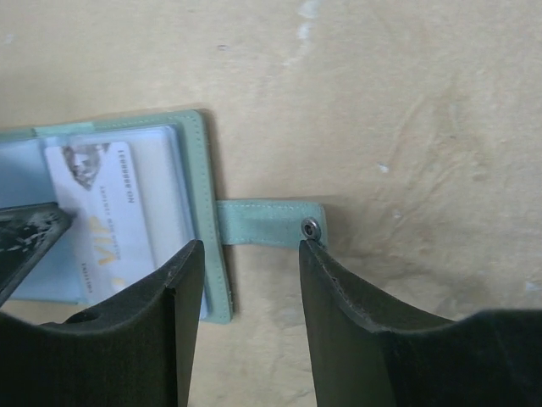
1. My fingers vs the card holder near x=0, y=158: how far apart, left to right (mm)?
Left by 137 mm
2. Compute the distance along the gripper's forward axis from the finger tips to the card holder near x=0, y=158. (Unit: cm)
6.4 cm
